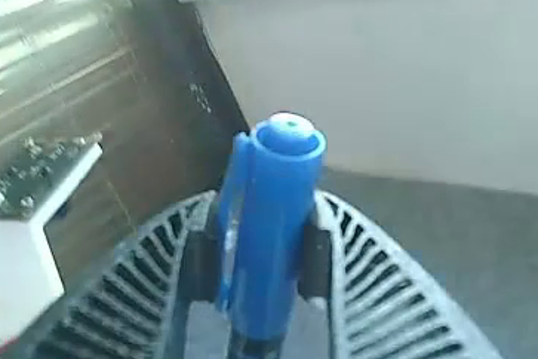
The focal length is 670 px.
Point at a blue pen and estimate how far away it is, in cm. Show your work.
Location: (266, 205)
Opposite edges: (221, 269), (295, 284)
Apparent span = √((295 - 221)² + (284 - 269)²) = 76 px
Actual span ≈ 1.4 cm
Distance = focal length × actual span / apparent span = 670 × 1.4 / 76 = 12.3 cm
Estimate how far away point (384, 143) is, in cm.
72.9
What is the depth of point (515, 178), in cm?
63.2
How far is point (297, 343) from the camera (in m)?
0.57
